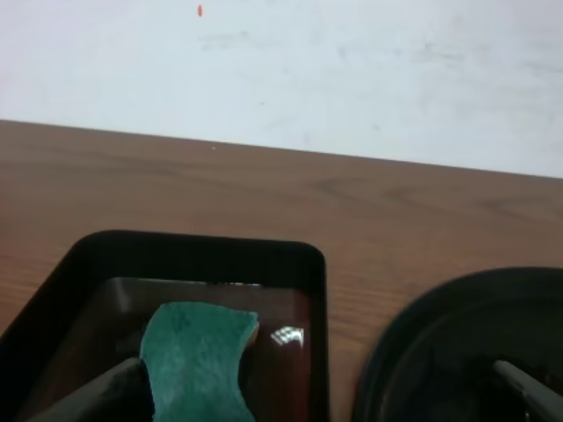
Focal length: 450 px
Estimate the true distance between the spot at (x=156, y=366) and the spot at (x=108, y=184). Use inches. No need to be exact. approx. 12 inches
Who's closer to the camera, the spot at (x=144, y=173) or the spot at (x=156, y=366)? the spot at (x=156, y=366)
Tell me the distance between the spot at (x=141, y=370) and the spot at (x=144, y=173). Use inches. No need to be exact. approx. 19 inches
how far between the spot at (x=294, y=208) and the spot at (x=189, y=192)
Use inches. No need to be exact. approx. 5 inches
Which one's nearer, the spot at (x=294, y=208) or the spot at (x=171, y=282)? the spot at (x=171, y=282)
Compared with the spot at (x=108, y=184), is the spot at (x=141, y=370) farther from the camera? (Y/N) N
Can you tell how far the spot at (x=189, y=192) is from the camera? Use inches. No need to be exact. approx. 20 inches
